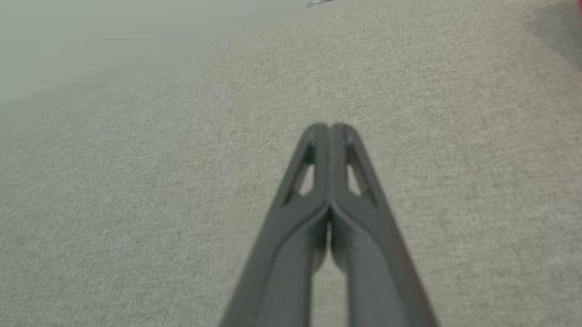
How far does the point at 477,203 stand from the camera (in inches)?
7.46

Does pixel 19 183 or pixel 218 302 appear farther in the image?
pixel 19 183

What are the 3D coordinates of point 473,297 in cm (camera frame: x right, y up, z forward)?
(6.8, -5.0, 16.7)

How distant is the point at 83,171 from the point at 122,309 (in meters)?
0.137

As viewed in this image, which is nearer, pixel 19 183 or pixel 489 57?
pixel 489 57

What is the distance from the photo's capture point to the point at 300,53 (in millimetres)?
343

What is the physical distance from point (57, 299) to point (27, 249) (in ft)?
0.193

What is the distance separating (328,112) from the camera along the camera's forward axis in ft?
0.888

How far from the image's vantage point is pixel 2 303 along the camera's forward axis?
0.272 metres

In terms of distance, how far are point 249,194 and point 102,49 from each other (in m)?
0.718

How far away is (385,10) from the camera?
1.142 ft

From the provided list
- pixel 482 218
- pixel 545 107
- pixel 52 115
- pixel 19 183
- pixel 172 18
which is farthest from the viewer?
pixel 172 18

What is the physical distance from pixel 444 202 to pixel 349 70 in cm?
13.1

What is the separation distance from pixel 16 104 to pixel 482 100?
1.700 ft

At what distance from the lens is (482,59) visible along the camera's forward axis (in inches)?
9.91

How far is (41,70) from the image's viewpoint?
0.906 meters

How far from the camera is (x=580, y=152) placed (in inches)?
7.32

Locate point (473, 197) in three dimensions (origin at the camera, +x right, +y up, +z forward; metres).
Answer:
(0.080, -0.015, 0.193)

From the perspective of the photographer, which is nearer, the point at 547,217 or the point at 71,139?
the point at 547,217

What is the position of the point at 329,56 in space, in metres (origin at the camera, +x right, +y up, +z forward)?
(0.028, 0.078, 0.319)

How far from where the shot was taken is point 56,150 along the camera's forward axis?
378 mm

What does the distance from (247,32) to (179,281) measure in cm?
26.9

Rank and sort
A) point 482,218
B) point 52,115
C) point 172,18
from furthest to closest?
point 172,18
point 52,115
point 482,218
